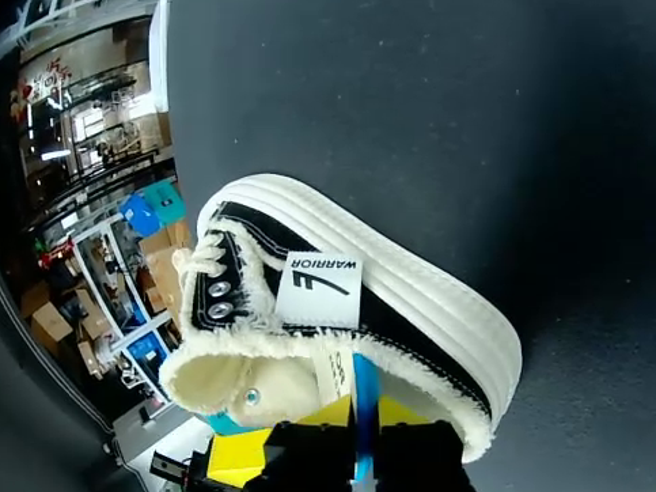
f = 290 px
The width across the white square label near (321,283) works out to 3 cm.
